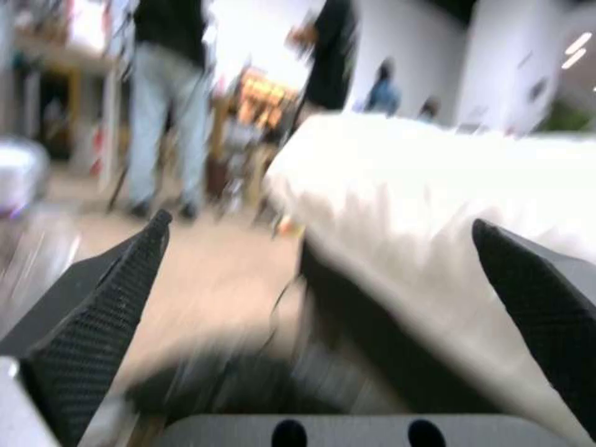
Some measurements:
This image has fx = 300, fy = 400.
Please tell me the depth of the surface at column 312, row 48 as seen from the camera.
Around 6.8 feet.

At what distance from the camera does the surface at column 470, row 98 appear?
Around 14.3 feet.

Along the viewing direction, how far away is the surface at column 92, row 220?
Around 5.4 feet.

